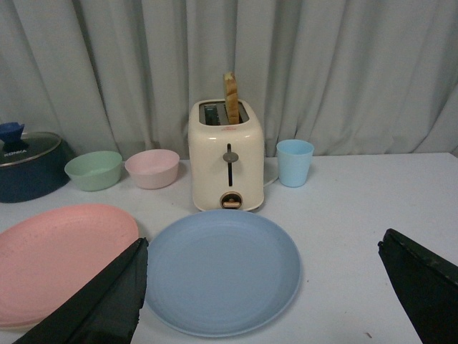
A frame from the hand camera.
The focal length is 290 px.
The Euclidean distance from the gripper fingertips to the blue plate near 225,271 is 0.33 meters.
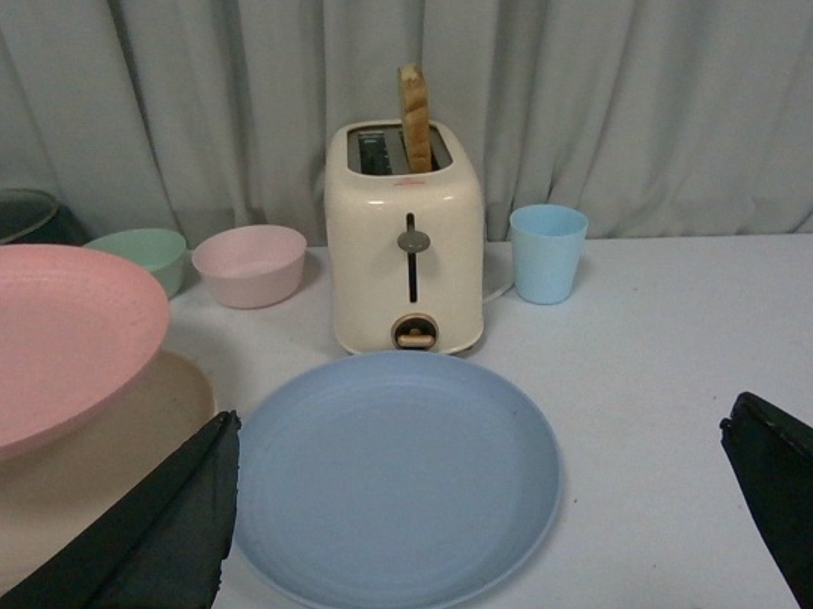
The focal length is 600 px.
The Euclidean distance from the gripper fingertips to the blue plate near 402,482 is 0.33 meters.
